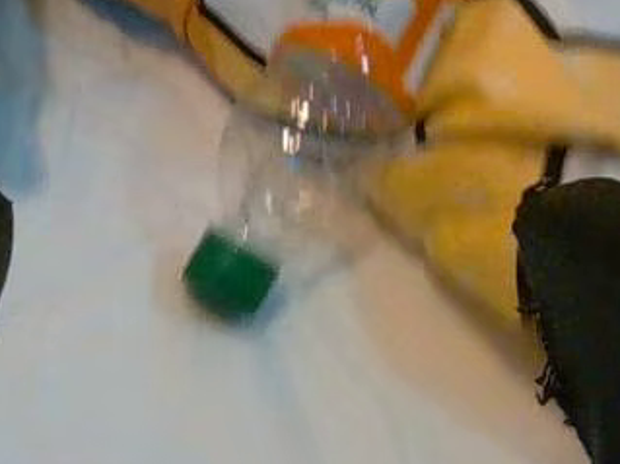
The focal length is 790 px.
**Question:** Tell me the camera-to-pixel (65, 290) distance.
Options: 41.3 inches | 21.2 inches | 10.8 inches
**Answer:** 10.8 inches

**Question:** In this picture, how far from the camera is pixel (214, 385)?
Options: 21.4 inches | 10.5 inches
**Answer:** 10.5 inches

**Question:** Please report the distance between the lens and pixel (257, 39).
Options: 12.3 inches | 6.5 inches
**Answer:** 12.3 inches

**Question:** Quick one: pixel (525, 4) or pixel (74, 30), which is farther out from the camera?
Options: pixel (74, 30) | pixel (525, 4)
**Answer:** pixel (74, 30)

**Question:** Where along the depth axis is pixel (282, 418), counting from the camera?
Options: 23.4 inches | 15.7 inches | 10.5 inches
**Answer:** 10.5 inches

